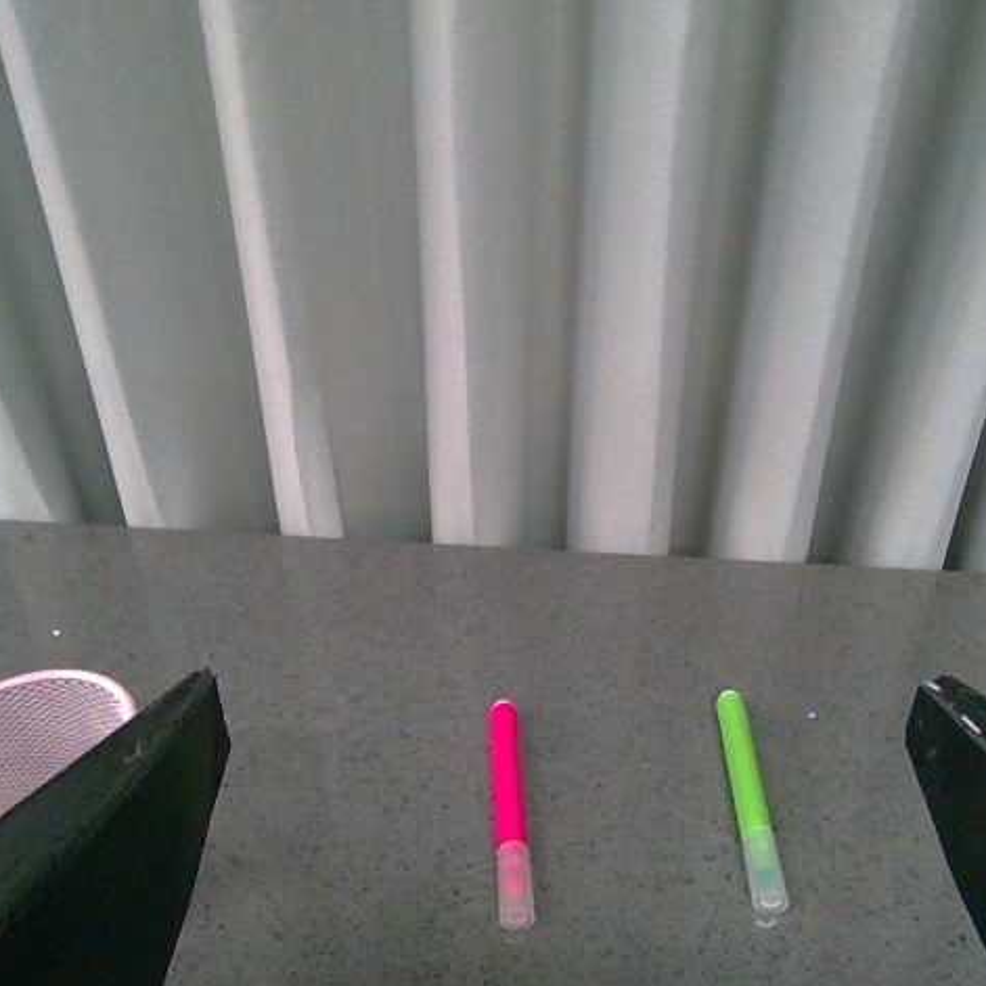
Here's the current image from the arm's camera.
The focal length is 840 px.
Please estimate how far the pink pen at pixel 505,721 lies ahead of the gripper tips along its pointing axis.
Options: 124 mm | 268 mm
268 mm
